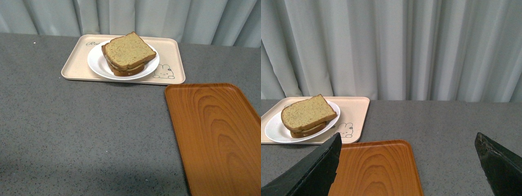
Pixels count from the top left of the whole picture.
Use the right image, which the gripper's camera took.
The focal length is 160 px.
What 3D move, in the hand's own frame, puts the fingertips on the orange tray near (373, 167)?
2.2 inches left, then 11.1 inches down, then 7.5 inches forward
